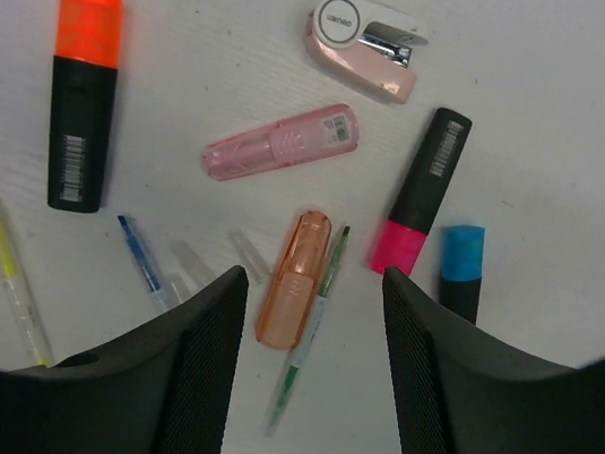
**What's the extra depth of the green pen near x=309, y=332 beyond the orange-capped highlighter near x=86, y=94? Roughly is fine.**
6 cm.

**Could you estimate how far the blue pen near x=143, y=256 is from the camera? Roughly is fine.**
25 cm.

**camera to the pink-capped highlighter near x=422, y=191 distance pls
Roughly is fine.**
25 cm.

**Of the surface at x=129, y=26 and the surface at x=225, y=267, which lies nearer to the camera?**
The surface at x=129, y=26.

